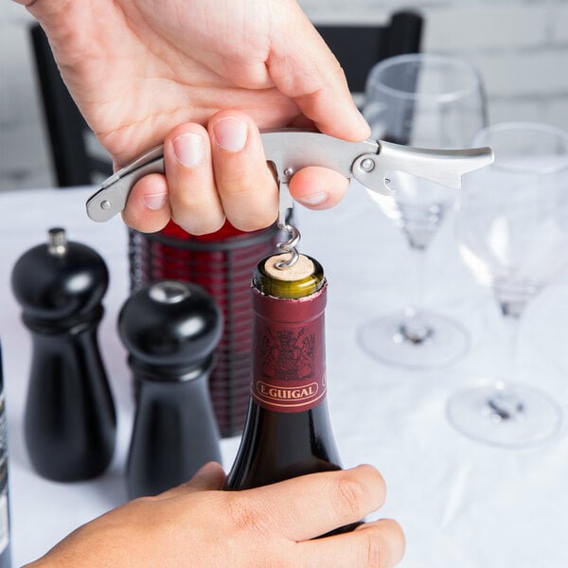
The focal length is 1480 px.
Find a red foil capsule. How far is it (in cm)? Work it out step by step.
Location: (289, 351)
Edges: (287, 412), (290, 299)
Span in the image = √((290 − 287)² + (412 − 299)²) = 113 px
True span ≈ 4.7 cm
Depth = focal length × true span / span in the image = 1480 × 4.7 / 113 = 61.6 cm
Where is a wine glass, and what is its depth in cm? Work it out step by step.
Location: (417, 201)
Edges: (412, 365), (426, 53)
Span in the image = √((426 − 412)² + (365 − 53)²) = 312 px
True span ≈ 19.2 cm
Depth = focal length × true span / span in the image = 1480 × 19.2 / 312 = 91.1 cm
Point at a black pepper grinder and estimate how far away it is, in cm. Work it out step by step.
Location: (64, 359)
Edges: (57, 228), (74, 480)
Span in the image = √((74 − 57)² + (480 − 228)²) = 253 px
True span ≈ 13.2 cm
Depth = focal length × true span / span in the image = 1480 × 13.2 / 253 = 77.2 cm
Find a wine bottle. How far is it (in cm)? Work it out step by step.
Location: (286, 379)
Edges: (280, 479), (286, 254)
Span in the image = √((286 − 280)² + (479 − 254)²) = 225 px
True span ≈ 9.5 cm
Depth = focal length × true span / span in the image = 1480 × 9.5 / 225 = 62.5 cm
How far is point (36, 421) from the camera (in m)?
0.783
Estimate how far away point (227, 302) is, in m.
0.807
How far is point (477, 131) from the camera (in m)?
0.912
